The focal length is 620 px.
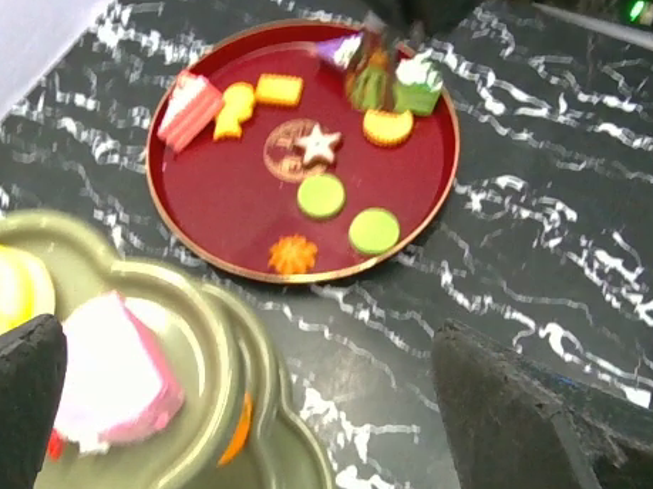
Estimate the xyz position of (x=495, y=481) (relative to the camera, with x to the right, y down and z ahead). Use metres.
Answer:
(0.030, 0.043, 0.114)

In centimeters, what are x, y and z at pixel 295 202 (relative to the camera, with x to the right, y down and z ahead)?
(-3.1, -4.0, 59.4)

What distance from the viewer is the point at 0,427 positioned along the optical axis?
0.106 metres

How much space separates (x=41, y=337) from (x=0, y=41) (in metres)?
0.632

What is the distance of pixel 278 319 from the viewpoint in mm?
548

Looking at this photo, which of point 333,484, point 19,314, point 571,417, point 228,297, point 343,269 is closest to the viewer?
point 571,417

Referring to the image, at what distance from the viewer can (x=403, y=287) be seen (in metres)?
0.559

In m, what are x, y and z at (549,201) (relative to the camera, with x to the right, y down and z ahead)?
(0.204, -0.040, 0.593)

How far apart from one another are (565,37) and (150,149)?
1.473 ft

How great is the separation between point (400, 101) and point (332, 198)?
120 mm

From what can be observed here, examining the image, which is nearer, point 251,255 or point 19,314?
point 19,314

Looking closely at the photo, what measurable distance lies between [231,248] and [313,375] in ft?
0.469

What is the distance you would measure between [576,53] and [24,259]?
0.593 metres

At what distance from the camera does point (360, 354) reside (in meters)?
0.533

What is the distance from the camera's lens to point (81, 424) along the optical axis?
9.41 inches

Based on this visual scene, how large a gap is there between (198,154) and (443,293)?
10.92 inches

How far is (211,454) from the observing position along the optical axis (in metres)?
0.254

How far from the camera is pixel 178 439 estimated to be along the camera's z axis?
0.860 ft

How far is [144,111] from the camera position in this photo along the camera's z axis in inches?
25.75

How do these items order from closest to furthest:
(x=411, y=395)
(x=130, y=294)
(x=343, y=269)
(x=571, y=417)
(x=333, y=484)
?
1. (x=571, y=417)
2. (x=130, y=294)
3. (x=333, y=484)
4. (x=411, y=395)
5. (x=343, y=269)

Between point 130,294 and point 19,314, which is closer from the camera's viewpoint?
point 19,314

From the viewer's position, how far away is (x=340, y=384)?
522mm

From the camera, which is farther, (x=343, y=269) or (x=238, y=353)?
(x=343, y=269)
